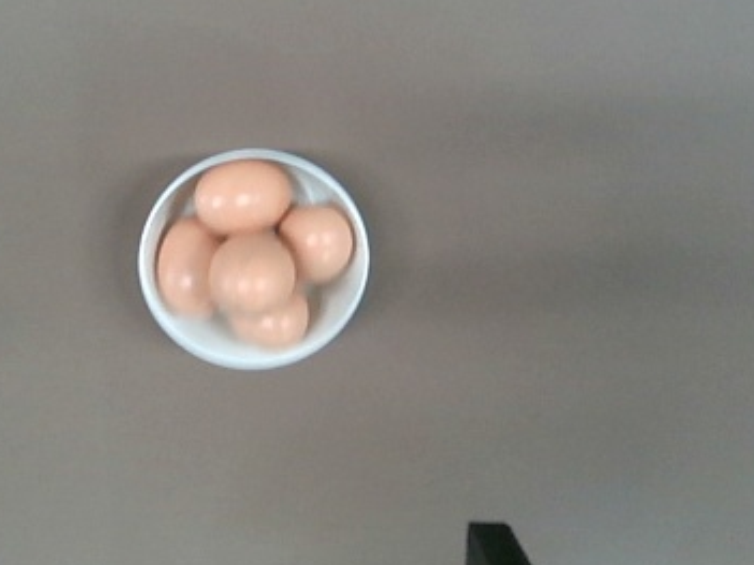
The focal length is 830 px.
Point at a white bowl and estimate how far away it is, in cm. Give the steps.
Location: (209, 340)
Endpoints: (138, 258), (368, 258)
Size in the image = 368 − 138 = 230 px
True size ≈ 12.1 cm
Depth = focal length × true size / size in the image = 830 × 12.1 / 230 = 43.7 cm
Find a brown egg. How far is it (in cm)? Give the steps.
Location: (243, 196)
Endpoints: (196, 202), (290, 190)
Size in the image = √((290 − 196)² + (202 − 190)²) = 95 px
True size ≈ 4.9 cm
Depth = focal length × true size / size in the image = 830 × 4.9 / 95 = 42.8 cm
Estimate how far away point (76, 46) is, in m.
0.44
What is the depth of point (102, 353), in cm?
49.3
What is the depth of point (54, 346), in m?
0.49
